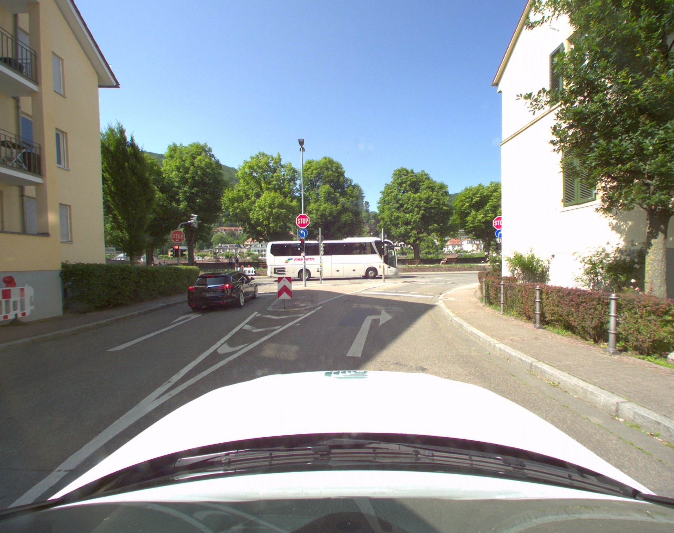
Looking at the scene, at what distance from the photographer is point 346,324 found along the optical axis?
23.9 ft

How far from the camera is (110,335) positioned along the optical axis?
697 cm

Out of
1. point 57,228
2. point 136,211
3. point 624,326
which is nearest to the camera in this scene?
point 624,326

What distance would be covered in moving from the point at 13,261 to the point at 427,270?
3401 cm

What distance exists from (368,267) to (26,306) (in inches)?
801

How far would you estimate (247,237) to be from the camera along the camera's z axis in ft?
127

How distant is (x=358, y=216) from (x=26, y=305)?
113 feet

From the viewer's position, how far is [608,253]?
7.22 m

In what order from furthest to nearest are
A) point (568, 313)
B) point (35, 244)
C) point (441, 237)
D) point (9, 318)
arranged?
point (441, 237), point (35, 244), point (9, 318), point (568, 313)

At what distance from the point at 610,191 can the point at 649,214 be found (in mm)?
870

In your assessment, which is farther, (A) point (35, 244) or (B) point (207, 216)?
(B) point (207, 216)

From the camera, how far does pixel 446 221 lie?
39.6 meters

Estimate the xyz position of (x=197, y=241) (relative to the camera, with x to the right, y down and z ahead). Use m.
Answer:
(-20.04, -3.48, 39.29)

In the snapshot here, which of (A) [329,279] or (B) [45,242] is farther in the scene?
(A) [329,279]

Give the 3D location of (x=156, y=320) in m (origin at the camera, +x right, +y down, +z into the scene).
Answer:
(-5.77, 1.72, 8.76)

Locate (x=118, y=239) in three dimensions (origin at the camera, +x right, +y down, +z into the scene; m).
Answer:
(-14.53, -1.75, 18.29)

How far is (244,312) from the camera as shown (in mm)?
9306

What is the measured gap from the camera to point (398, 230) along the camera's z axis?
38917 mm

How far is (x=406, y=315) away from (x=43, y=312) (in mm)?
11219

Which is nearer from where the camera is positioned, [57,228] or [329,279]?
[57,228]

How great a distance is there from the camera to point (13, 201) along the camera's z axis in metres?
8.94

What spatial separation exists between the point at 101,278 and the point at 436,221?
40465 mm

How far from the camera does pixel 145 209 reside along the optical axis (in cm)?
1956
